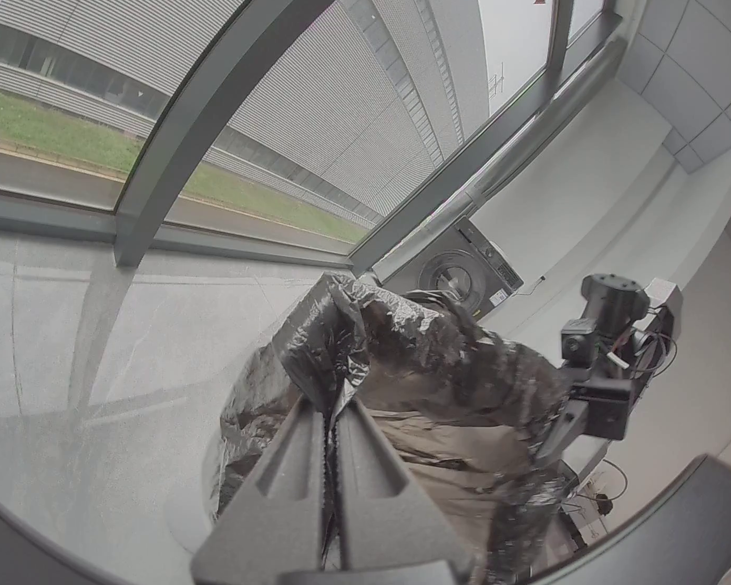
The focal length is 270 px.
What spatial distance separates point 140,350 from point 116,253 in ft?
0.94

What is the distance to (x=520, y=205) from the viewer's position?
74.12 inches

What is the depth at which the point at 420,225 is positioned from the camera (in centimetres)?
177.9

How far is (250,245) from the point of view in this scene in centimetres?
105.8

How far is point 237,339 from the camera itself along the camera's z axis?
30.74 inches

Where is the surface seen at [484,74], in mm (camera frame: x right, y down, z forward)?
(609, -1002, 1008)

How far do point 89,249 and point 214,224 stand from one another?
0.44 meters

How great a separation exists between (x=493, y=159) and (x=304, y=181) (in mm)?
1410

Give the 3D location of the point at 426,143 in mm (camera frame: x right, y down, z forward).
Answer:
(338, -754, 1278)

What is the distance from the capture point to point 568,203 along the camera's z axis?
1787 mm

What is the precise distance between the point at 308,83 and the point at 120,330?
79.0cm

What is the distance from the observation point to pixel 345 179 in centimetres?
110.6

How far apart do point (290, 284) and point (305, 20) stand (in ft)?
3.34

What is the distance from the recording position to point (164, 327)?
1.946 ft

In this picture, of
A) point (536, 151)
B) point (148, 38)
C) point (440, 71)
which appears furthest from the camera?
point (536, 151)

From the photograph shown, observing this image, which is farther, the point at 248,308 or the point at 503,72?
the point at 503,72

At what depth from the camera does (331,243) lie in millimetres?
1621

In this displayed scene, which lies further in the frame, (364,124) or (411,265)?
(411,265)

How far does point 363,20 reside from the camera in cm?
48.8

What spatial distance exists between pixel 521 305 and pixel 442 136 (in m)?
1.60

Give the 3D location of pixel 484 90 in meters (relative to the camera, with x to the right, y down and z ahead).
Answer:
(0.656, -1.009, 1.137)

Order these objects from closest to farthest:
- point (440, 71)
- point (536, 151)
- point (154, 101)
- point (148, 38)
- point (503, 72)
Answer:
point (148, 38)
point (154, 101)
point (440, 71)
point (503, 72)
point (536, 151)

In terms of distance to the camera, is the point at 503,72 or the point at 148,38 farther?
the point at 503,72
